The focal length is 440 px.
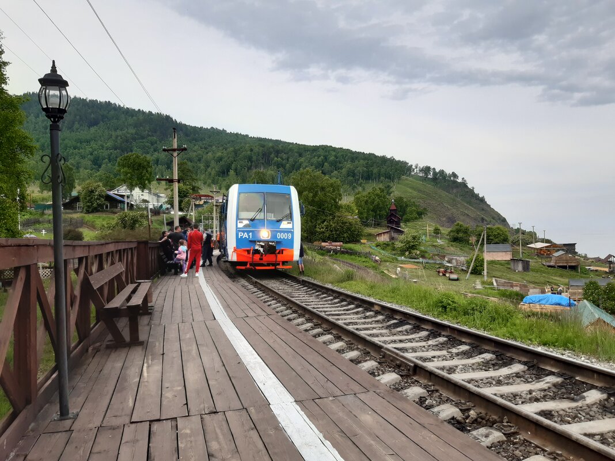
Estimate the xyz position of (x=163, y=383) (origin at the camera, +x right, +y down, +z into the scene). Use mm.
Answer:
(-1339, 1422, 4062)

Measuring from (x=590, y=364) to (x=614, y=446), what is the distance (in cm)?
135

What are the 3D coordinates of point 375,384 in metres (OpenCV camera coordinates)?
(0.62, 1.40, 3.96)

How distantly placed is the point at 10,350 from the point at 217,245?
3589 centimetres

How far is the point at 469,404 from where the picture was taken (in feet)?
11.7

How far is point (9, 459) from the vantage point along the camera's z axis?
2.68m

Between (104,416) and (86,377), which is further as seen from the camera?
(86,377)

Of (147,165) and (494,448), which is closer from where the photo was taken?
(494,448)

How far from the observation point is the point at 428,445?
281 centimetres

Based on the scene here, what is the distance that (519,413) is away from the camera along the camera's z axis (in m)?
3.05

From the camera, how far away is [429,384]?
4.04m

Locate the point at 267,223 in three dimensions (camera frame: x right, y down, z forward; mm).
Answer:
(-1237, -214, 13477)

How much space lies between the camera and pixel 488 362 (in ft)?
15.6

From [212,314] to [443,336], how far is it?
12.6 ft

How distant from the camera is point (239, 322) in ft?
22.6

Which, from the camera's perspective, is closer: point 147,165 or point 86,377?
point 86,377

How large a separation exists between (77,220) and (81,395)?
243 ft

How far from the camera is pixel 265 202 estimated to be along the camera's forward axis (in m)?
13.7

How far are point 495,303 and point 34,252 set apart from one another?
7.47 meters

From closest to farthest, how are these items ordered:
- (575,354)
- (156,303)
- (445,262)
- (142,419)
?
(142,419) → (575,354) → (156,303) → (445,262)

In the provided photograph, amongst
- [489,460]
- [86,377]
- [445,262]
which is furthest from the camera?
[445,262]

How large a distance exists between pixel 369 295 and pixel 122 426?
309 inches

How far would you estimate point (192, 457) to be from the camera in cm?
268
